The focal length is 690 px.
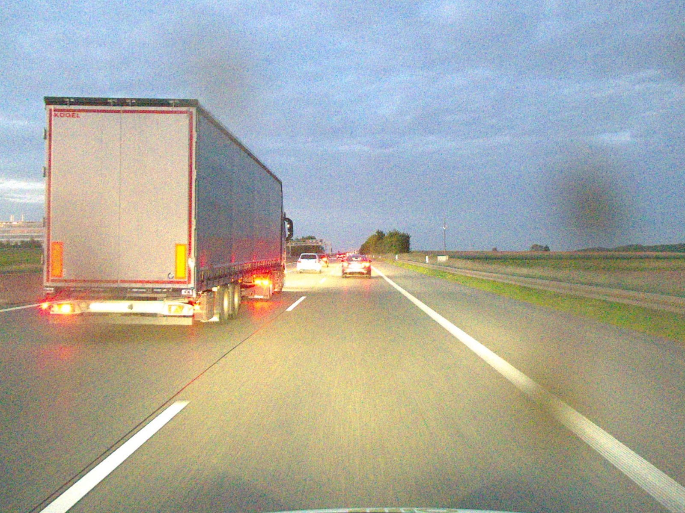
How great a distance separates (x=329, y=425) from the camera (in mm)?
6319

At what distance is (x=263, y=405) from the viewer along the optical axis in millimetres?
7101

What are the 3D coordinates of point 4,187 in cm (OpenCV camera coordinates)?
(-483, -94, 1004)

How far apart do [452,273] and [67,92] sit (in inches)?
1424

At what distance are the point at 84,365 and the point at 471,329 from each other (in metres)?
7.79

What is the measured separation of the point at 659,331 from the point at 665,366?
442 cm

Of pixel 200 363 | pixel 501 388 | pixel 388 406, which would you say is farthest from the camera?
pixel 200 363

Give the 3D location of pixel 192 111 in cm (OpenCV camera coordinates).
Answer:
(-243, -225, 1130)

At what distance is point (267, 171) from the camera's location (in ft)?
68.1

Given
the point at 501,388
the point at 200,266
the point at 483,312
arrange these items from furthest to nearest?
the point at 483,312
the point at 200,266
the point at 501,388

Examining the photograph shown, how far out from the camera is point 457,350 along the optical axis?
1115cm

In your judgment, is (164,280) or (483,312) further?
(483,312)

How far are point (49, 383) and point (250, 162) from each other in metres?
9.85

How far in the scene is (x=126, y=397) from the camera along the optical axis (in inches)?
291

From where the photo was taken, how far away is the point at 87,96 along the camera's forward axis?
1033 cm

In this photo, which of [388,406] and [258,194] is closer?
[388,406]

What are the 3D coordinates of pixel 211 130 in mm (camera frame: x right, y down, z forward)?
(-2409, -2210, 12774)

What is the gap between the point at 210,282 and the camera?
12970 millimetres

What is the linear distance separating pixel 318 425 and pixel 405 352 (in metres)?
4.64

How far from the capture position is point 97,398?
748 centimetres

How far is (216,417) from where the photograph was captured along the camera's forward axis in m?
6.56

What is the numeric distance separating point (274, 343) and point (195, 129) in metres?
3.67

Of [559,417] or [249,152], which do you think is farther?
[249,152]
